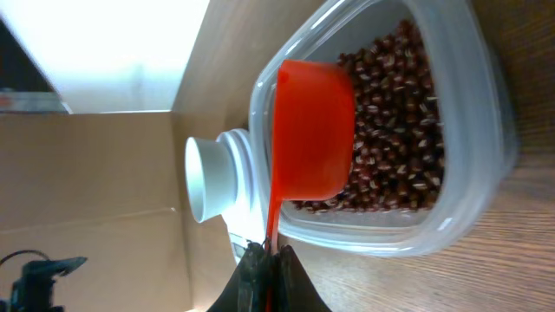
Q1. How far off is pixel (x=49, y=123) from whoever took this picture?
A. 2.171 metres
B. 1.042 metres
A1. B

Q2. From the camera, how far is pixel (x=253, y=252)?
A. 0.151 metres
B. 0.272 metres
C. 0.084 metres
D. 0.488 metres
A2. C

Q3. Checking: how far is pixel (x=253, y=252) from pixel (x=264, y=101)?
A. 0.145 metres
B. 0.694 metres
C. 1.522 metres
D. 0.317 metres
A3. A

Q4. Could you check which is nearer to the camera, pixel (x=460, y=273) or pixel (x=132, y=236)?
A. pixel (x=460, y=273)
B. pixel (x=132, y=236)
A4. A

